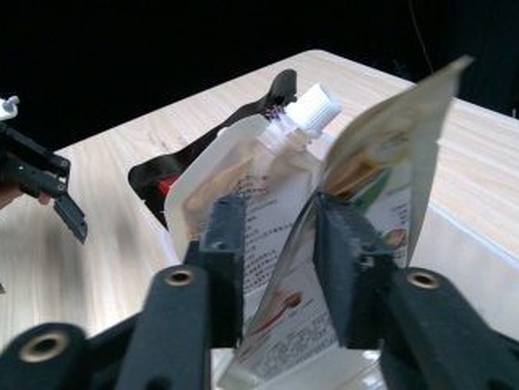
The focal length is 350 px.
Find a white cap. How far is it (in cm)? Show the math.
Location: (313, 109)
Endpoints: (299, 125), (330, 94)
Size in the image = √((330 - 299)² + (125 - 94)²) = 44 px
Real size ≈ 1.9 cm
Depth = focal length · real size / size in the image = 350 · 1.9 / 44 = 15.1 cm
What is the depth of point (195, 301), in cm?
6.4
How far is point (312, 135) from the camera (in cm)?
16.4
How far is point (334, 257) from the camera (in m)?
0.088
